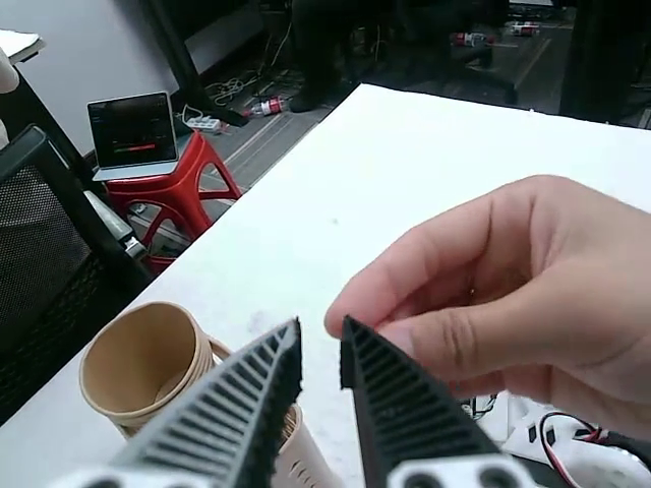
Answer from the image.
- the stool at (x=177, y=193) depth (from camera): 121.3 centimeters
- depth of the surface at (x=441, y=413): 9.1 centimeters
- depth of the surface at (x=480, y=220): 15.9 centimeters
- nearest pick (the surface at (x=192, y=85), the surface at (x=379, y=275)): The surface at (x=379, y=275)
- distance from the surface at (x=192, y=85) to the stool at (x=177, y=193): 108.2 centimeters
